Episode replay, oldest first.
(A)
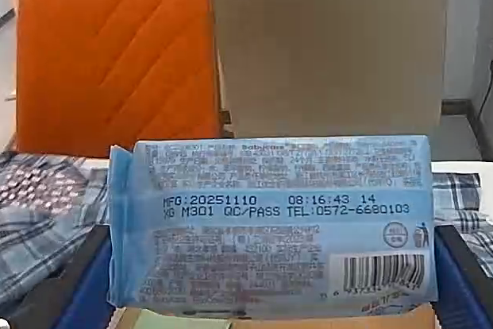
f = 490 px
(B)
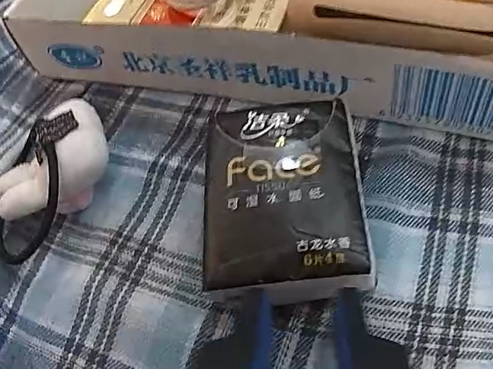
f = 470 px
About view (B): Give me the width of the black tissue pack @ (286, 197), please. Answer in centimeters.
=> 4.6 cm
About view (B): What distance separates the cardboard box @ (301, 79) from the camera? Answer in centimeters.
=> 16.2 cm
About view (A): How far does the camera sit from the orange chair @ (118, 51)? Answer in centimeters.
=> 56.1 cm
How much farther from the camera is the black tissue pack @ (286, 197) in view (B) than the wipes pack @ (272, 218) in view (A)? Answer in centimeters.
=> 3.3 cm
